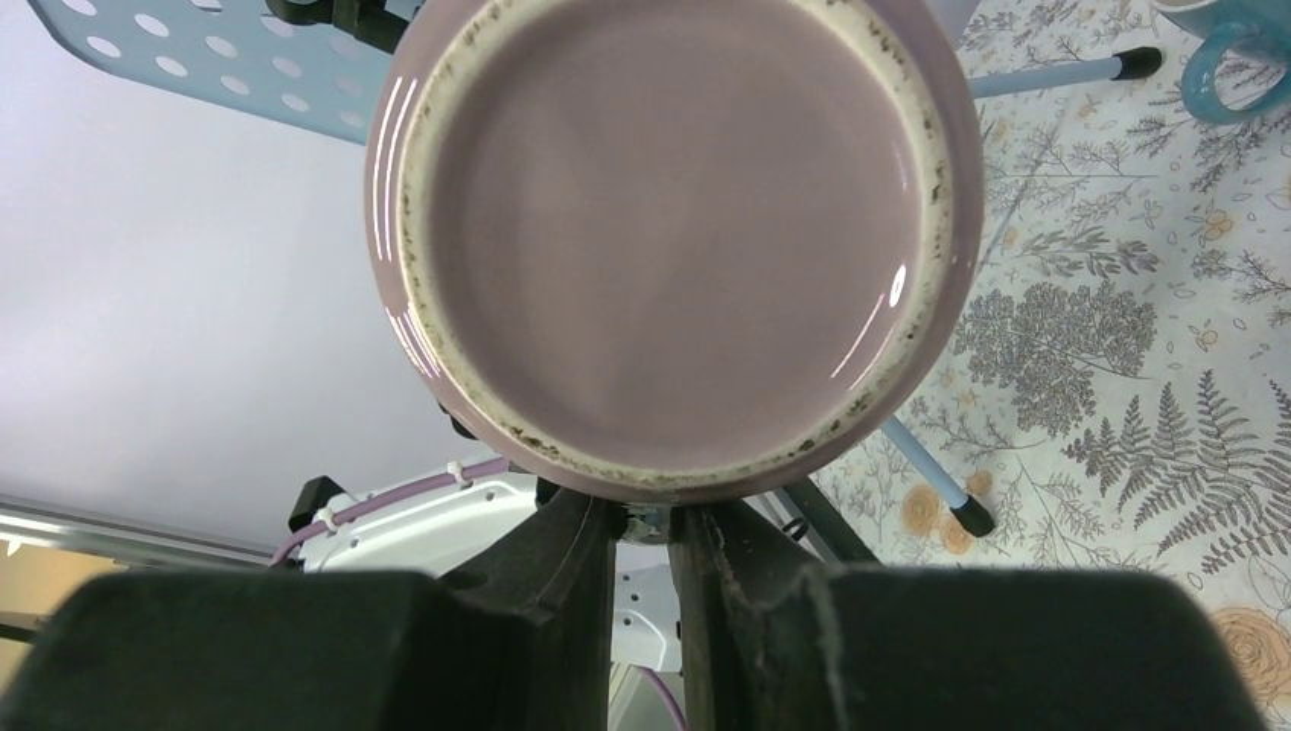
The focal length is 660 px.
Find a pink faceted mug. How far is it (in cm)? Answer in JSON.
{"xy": [675, 174], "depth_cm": 8.7}
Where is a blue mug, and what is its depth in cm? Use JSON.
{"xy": [1256, 37], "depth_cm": 31.5}
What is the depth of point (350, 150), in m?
0.578
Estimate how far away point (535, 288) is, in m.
0.093
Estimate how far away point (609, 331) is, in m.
0.094
